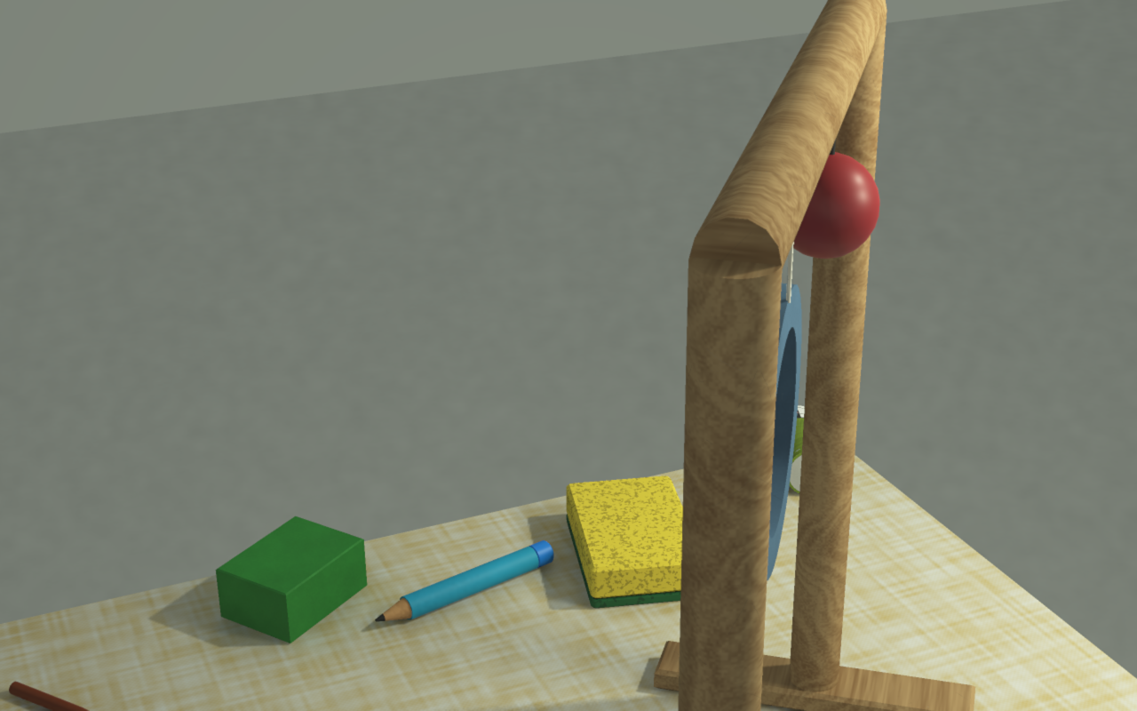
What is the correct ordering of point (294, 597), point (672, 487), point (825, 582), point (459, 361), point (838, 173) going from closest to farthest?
point (838, 173)
point (825, 582)
point (294, 597)
point (672, 487)
point (459, 361)

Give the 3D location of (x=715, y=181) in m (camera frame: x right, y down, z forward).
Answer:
(0.395, -0.467, 4.462)

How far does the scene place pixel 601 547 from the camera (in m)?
0.94

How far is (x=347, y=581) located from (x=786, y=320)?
435 mm

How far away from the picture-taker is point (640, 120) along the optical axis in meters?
4.98

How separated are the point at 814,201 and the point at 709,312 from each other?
222 mm

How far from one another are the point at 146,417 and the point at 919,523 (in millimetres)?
2453

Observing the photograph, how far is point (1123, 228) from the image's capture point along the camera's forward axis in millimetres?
4112

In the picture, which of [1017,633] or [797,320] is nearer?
[797,320]

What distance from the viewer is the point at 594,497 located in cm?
98.6

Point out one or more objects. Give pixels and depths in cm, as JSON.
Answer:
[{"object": "marker", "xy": [469, 582], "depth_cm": 93.1}, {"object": "ball", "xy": [838, 210], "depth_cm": 64.6}]

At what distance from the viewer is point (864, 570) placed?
959mm

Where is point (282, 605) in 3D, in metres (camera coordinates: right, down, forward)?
(-0.153, 0.134, 0.889)

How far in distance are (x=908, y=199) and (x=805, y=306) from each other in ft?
2.56

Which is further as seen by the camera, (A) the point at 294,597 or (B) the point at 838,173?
(A) the point at 294,597

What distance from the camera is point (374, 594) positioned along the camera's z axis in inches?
37.06

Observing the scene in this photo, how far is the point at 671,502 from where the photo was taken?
979 millimetres

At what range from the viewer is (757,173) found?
1.543 ft
